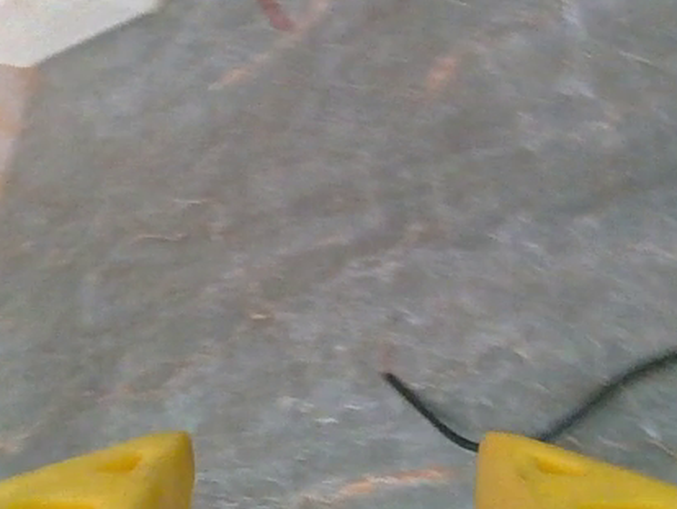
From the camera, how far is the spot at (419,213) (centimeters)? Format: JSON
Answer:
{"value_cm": 27.2}
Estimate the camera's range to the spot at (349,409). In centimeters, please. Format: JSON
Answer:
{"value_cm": 27.3}
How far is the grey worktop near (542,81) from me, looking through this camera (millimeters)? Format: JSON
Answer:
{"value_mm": 246}
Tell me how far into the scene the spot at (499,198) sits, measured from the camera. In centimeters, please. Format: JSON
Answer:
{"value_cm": 24.7}
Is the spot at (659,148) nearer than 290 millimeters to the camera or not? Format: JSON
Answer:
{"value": true}
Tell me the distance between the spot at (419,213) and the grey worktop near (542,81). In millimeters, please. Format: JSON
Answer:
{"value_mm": 72}
